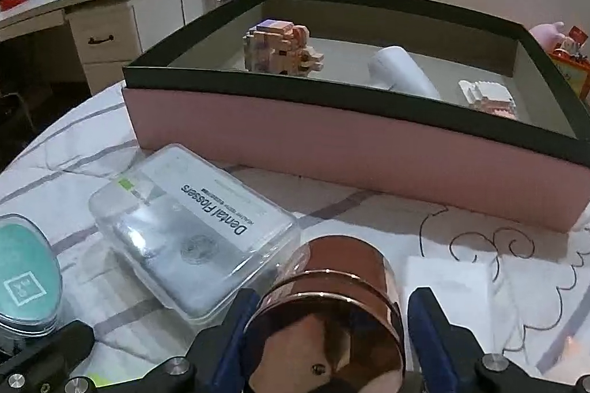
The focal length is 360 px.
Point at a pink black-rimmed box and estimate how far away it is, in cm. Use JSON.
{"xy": [356, 155], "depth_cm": 17.7}
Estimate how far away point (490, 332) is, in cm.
11.7
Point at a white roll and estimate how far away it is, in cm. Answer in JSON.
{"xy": [402, 70], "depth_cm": 17.8}
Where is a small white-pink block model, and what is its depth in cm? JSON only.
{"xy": [490, 98], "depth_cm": 21.3}
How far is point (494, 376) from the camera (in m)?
0.069
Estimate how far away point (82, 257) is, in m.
0.146
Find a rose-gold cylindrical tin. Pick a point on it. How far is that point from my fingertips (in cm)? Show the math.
Where the fingertips would meet: at (334, 306), depth: about 12.9 cm
Rose-gold cylindrical tin: at (332, 322), depth: about 8.9 cm
Ahead = object depth - fingertip depth = 8.9 - 12.9 = -4.0 cm
Right of the fingertips: about -0.1 cm
Down from the fingertips: about -0.7 cm
Total distance = sqrt(ahead^2 + right^2 + down^2) = sqrt((-4.0)^2 + (-0.1)^2 + (-0.7)^2) = 4.1 cm
